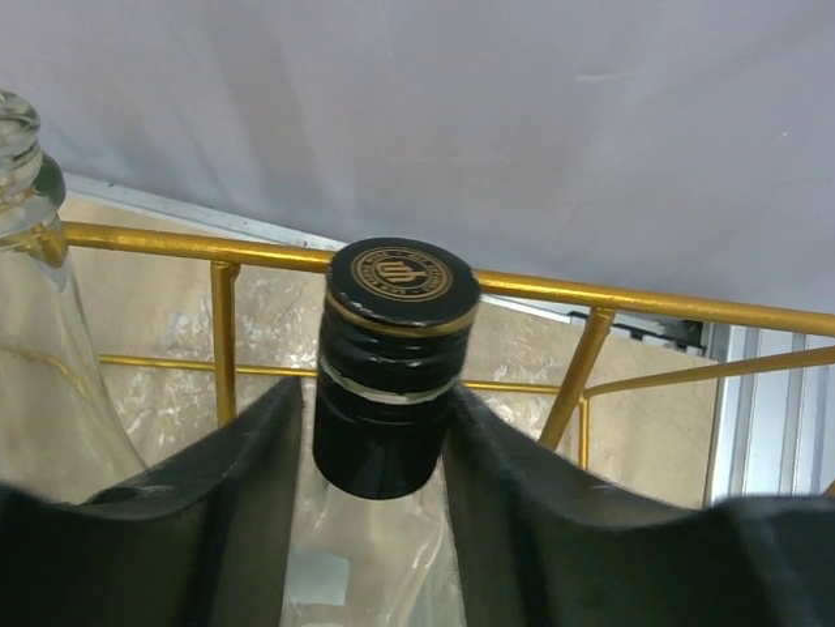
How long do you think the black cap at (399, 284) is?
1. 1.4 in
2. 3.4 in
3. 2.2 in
3

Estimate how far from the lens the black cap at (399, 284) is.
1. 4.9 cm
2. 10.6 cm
2

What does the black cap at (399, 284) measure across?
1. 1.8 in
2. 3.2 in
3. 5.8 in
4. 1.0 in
4

